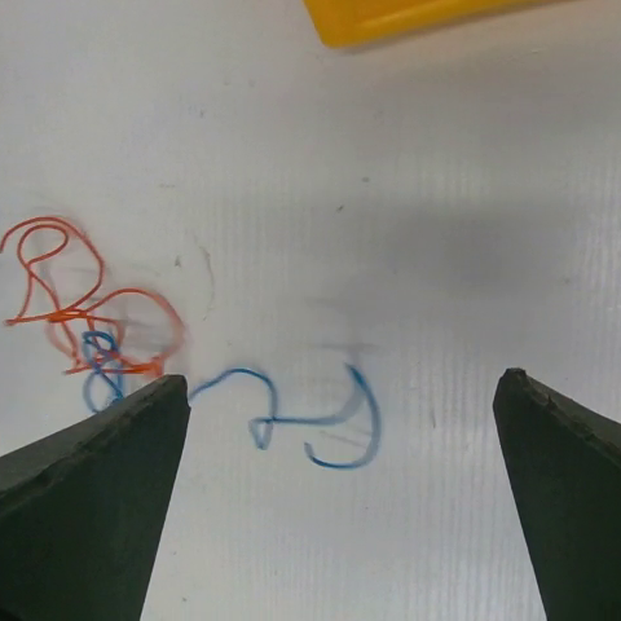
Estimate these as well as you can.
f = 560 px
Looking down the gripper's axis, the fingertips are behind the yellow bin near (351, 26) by 0.15 m.
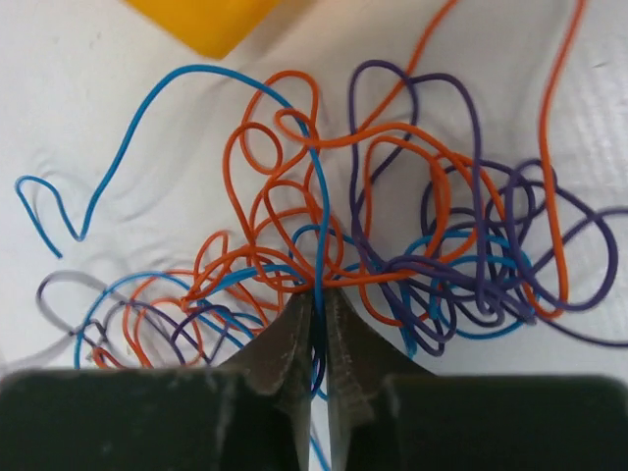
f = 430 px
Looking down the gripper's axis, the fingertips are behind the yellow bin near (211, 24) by 0.03 m.
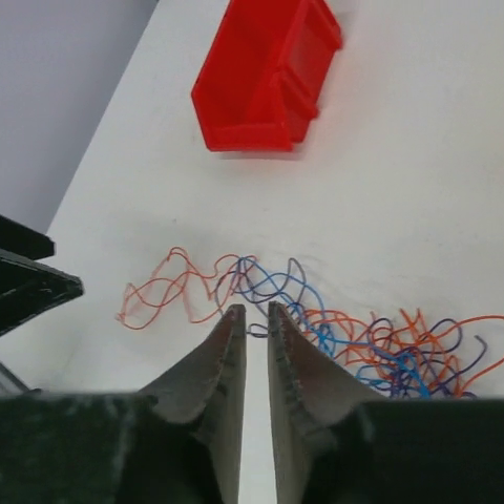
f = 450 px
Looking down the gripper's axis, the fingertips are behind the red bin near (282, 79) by 0.32 m.
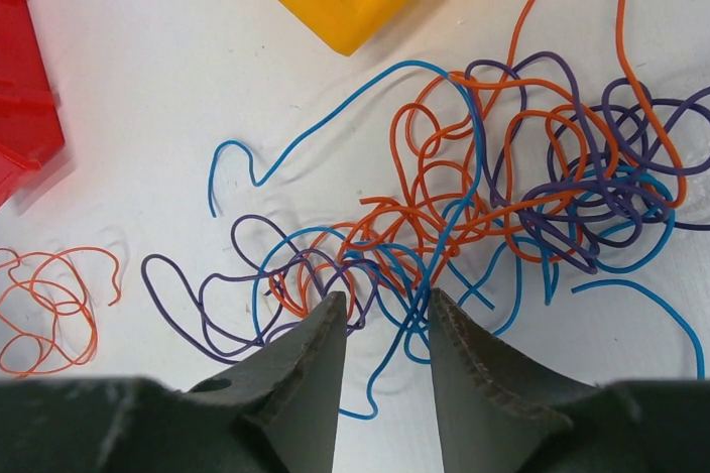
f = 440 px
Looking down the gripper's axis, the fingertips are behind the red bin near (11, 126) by 0.17 m.
